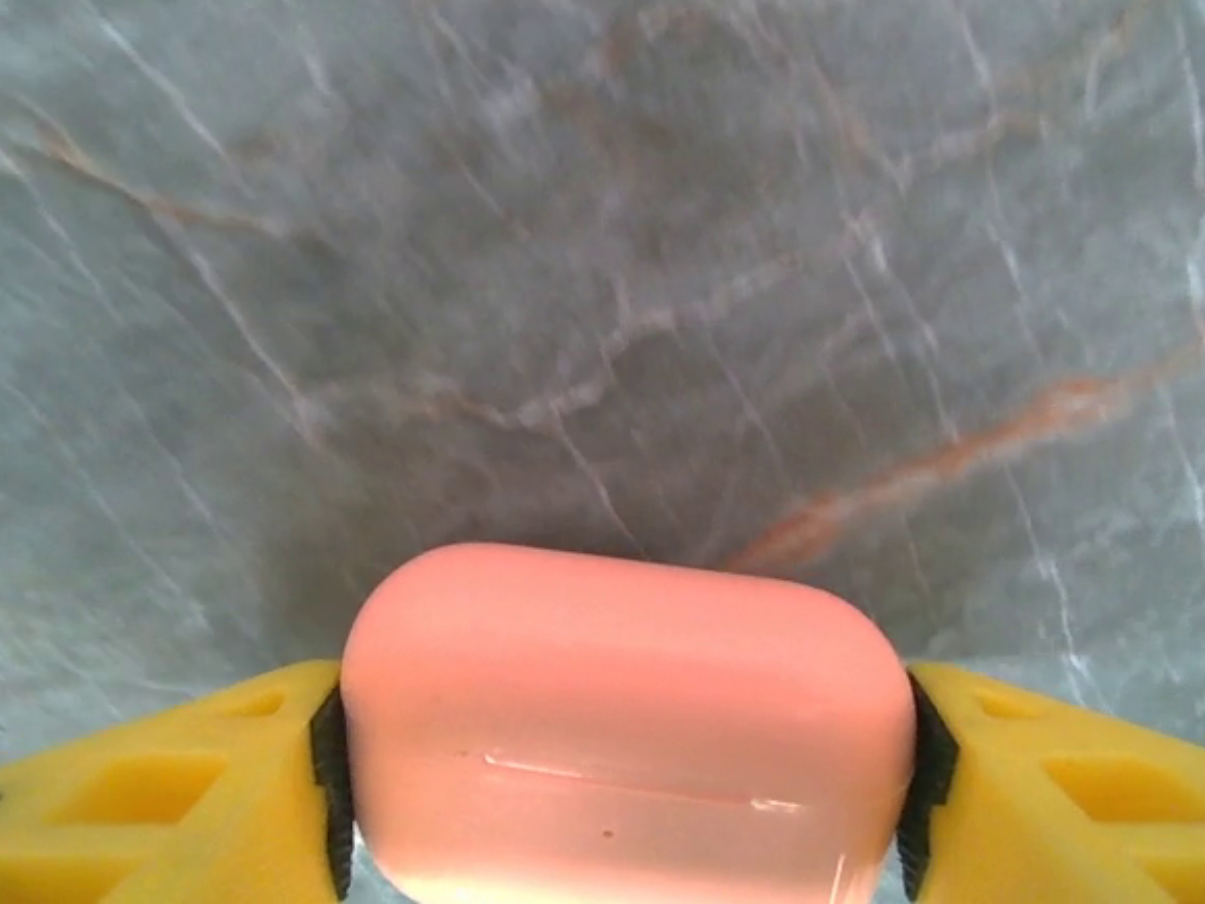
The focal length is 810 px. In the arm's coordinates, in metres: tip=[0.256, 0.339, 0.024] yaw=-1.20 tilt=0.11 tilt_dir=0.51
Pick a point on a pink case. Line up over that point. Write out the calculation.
Pink case: at (625, 676)
Going straight down, the gripper lands at: (633, 704)
Offset right in the image ~ 0.000 m
Offset up in the image ~ 0.014 m
Image right, in the arm's axes = (cos(yaw), sin(yaw)) = (cos(-1.20), sin(-1.20)) = (0.362, -0.932)
Image up, in the arm's axes = (-sin(yaw), cos(yaw)) = (0.932, 0.362)
Move = offset right * image right + offset up * image up = 0.000 * (0.362, -0.932) + 0.014 * (0.932, 0.362) = (0.013, 0.005) m
Goal = tip + move = (0.256, 0.339) + (0.013, 0.005) = (0.269, 0.344) m
Distance to move = sqrt(0.013**2 + 0.005**2) = 0.014 m
Already lined up (within 0.02 m)? 0.014 < 0.02, so yes
